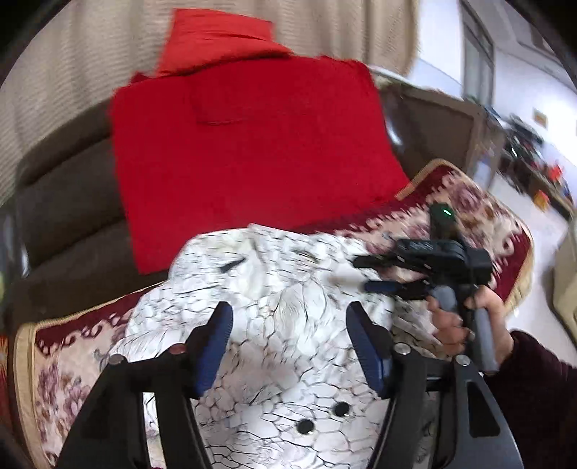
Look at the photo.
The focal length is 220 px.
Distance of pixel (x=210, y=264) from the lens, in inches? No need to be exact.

It's about 16 in away.

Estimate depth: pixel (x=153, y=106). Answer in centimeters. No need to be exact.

The depth is 40 cm.

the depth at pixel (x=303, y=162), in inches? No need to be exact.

Its depth is about 22 in.

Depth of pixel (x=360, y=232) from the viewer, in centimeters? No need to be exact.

Roughly 51 cm.

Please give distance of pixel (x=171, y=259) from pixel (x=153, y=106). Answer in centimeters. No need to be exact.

I get 39 cm.

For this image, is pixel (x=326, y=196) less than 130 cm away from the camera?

Yep

